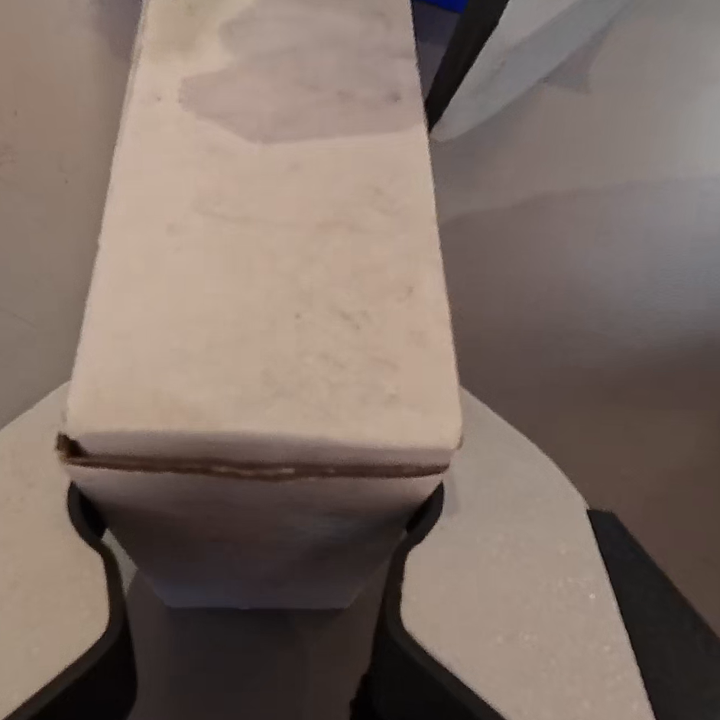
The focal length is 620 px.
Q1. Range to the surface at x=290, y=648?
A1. That's 15.9 cm.

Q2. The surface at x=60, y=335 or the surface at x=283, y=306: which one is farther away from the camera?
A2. The surface at x=60, y=335, by depth.

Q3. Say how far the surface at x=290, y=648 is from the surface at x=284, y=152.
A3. Approximately 12.5 cm.

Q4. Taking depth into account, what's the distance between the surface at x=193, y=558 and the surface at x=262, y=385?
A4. Around 4.9 cm, point to point.

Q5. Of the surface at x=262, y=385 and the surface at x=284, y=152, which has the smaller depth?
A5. Going with the surface at x=262, y=385.

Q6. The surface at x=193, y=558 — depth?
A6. Approximately 11.1 cm.

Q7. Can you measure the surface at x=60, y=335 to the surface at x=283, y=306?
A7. roughly 14.8 cm

